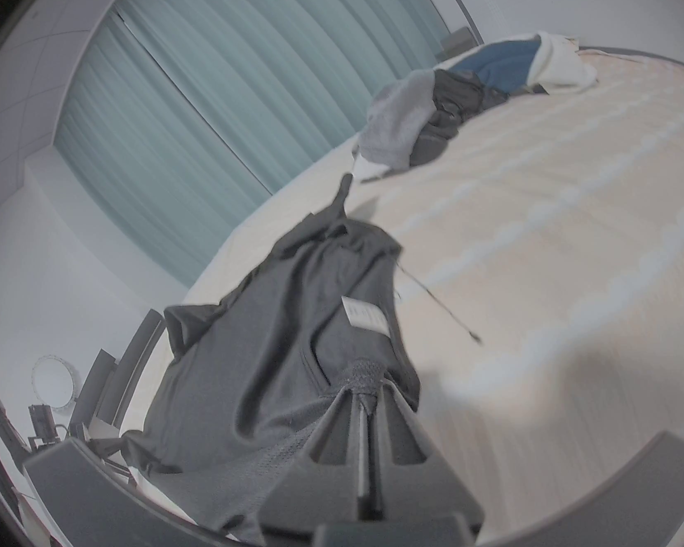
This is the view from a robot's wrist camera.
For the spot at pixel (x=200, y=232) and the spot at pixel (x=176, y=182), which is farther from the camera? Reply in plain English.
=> The spot at pixel (x=200, y=232), it's more distant.
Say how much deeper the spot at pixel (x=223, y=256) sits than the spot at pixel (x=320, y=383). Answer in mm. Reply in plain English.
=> The gap is 755 mm.
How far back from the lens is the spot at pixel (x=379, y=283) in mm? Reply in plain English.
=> The camera is 169 mm from the spot at pixel (x=379, y=283).
